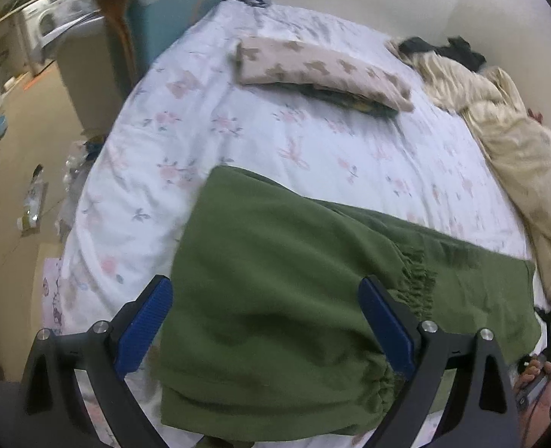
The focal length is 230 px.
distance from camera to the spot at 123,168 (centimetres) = 22.8
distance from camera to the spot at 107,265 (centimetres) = 17.3
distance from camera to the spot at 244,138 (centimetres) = 29.7
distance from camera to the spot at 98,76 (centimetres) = 42.2
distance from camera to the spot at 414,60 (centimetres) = 74.3
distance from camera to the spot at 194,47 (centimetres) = 35.2
